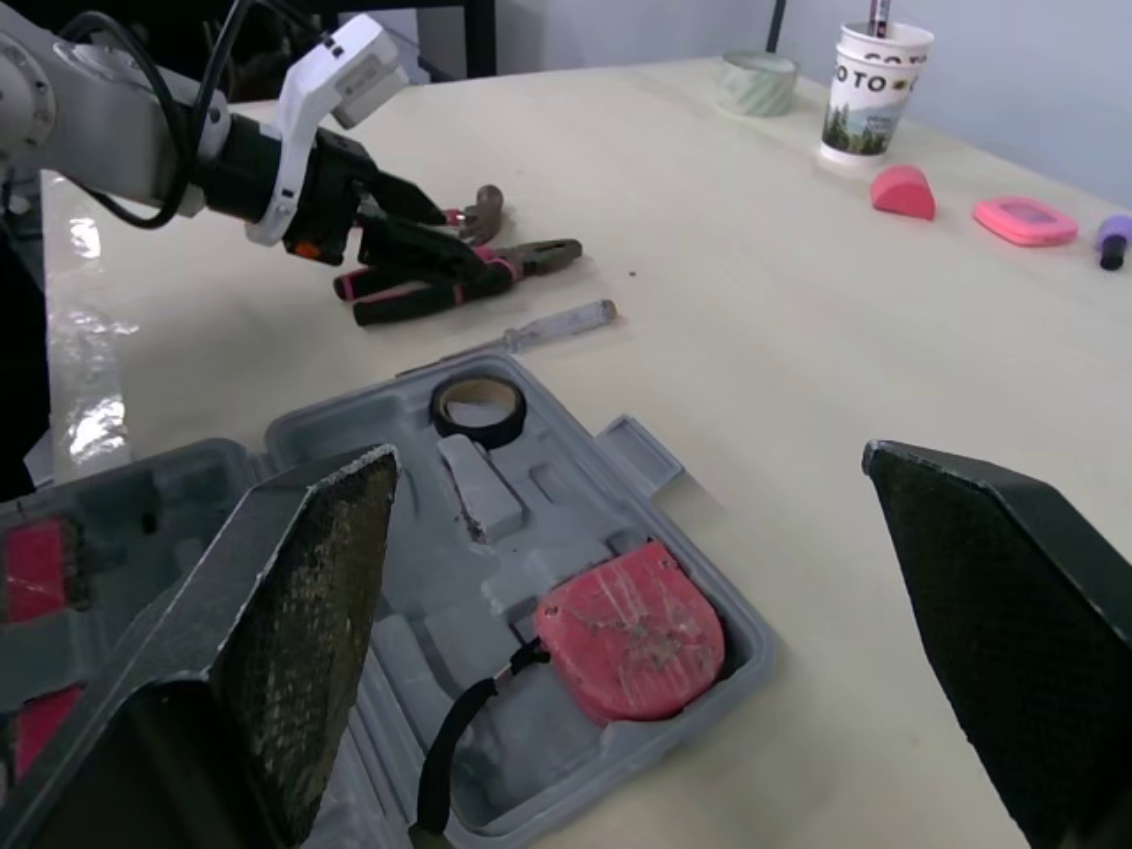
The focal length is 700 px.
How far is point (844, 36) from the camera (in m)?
0.574
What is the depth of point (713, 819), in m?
0.210
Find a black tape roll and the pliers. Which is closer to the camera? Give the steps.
Black tape roll: at (466, 388), depth ≈ 34.2 cm
Pliers: at (386, 292), depth ≈ 40.5 cm
Comparison: 34.2 < 40.5
Closer: black tape roll
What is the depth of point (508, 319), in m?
0.416
